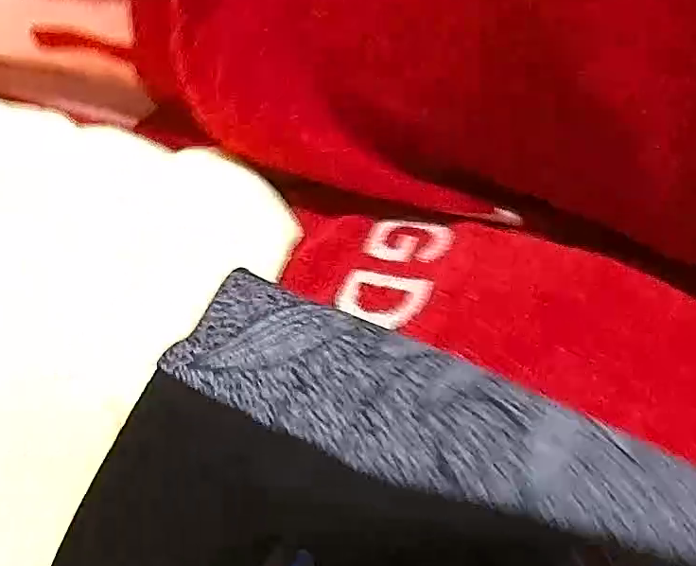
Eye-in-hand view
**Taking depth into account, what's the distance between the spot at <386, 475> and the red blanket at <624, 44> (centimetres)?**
Approximately 14.0 cm.

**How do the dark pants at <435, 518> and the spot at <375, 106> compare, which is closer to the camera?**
The dark pants at <435, 518>.

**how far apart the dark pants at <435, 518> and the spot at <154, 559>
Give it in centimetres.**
Approximately 7.9 cm.

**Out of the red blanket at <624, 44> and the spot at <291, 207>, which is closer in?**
The red blanket at <624, 44>.

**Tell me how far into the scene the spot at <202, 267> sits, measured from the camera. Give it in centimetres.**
Approximately 22.0 cm.

